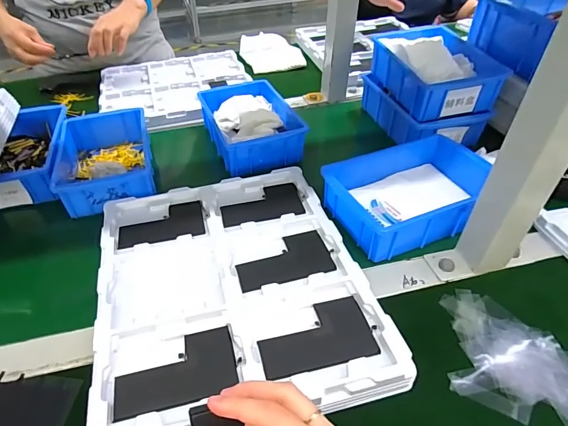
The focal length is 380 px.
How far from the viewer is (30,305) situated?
54.3 centimetres

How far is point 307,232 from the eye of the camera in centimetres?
47.4

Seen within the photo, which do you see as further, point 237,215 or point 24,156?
point 24,156

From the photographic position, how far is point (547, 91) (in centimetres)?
33.1

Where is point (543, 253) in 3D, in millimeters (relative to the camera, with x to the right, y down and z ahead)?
(301, 48, 480)

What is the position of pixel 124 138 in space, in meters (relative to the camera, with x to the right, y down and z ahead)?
(-0.277, -0.130, 0.643)

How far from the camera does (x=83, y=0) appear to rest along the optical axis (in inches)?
31.18

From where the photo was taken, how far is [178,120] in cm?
69.9

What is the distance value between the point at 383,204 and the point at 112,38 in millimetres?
629

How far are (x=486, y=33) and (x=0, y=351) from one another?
2.668 feet

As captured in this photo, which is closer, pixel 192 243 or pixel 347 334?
pixel 347 334

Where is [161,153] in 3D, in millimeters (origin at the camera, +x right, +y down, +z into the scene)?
(-362, -175, 1106)

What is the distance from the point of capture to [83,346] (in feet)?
1.225

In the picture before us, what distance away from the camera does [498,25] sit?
642 millimetres

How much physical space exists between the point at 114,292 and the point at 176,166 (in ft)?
2.679

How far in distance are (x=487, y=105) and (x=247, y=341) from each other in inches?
19.19

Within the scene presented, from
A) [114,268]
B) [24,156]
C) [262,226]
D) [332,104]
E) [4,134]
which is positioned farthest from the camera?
[332,104]

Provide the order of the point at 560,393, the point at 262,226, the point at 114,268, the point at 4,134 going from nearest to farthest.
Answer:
the point at 560,393 → the point at 114,268 → the point at 262,226 → the point at 4,134

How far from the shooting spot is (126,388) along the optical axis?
0.321 m

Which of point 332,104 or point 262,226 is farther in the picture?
point 332,104

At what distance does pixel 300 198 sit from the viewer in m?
0.517

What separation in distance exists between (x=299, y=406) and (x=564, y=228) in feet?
1.366

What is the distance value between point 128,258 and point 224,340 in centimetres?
15.9
